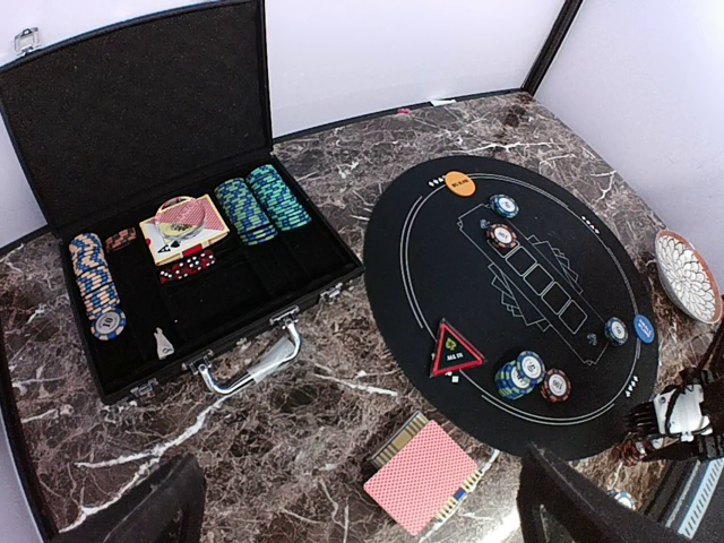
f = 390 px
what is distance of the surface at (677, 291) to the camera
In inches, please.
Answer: approximately 21.0 in
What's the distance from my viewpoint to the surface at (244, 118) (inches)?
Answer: approximately 17.3 in
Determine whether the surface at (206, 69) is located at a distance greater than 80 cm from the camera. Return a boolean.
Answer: false
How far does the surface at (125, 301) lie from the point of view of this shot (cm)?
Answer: approximately 35.6 cm
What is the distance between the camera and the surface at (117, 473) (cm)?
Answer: approximately 27.9 cm
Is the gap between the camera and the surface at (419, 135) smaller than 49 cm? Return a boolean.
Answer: false
